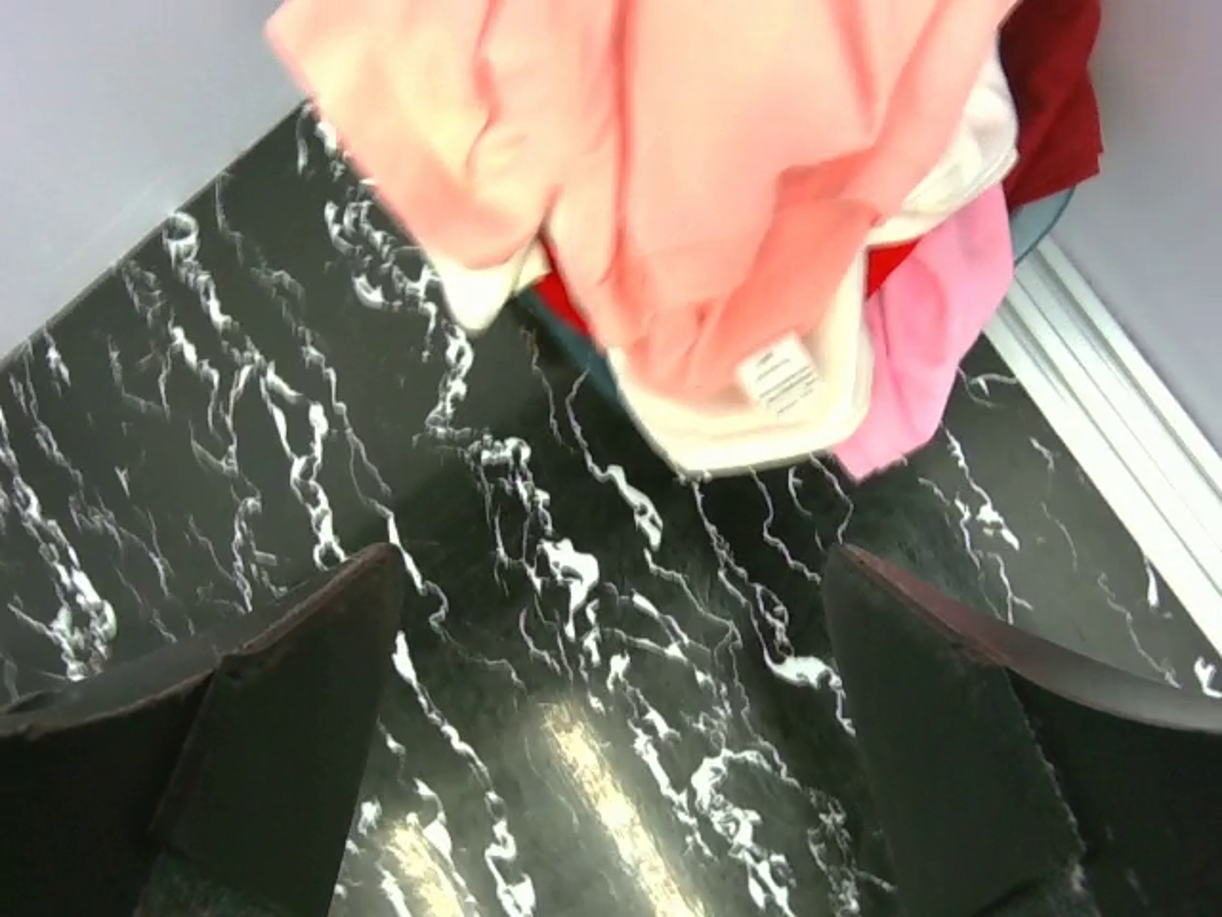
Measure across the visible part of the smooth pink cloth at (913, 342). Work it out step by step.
Physical span: about 12.8 cm
Edge pixels: (848, 471), (991, 190)
Span in the image = sqrt((991 - 848)^2 + (471 - 190)^2) = 315 px
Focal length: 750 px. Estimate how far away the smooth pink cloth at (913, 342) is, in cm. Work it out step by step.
Depth = focal length * physical span / span in the image = 750 * 12.8 / 315 = 30.5 cm
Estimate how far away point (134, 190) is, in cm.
47.6
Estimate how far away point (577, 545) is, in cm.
43.7
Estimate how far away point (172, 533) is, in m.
0.50
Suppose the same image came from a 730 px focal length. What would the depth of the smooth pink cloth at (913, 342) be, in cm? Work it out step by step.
Depth = focal length * physical span / span in the image = 730 * 12.8 / 315 = 29.7 cm
